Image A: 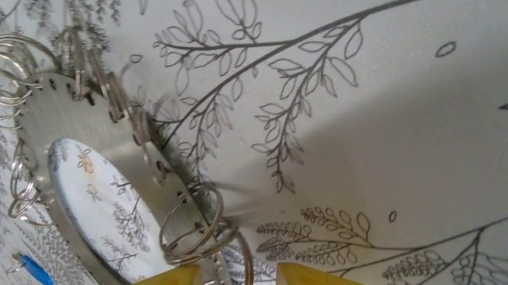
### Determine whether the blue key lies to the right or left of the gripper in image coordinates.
left

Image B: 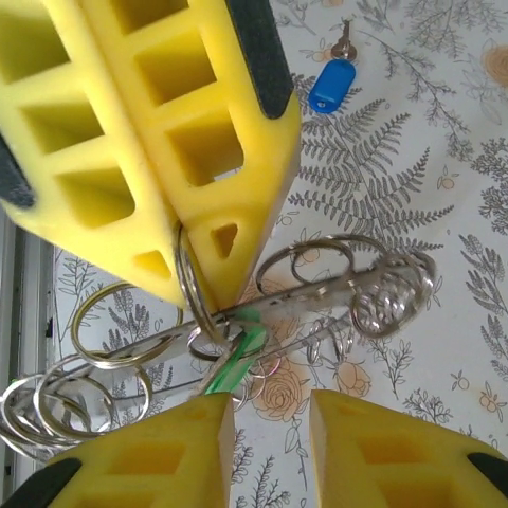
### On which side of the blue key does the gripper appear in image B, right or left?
left

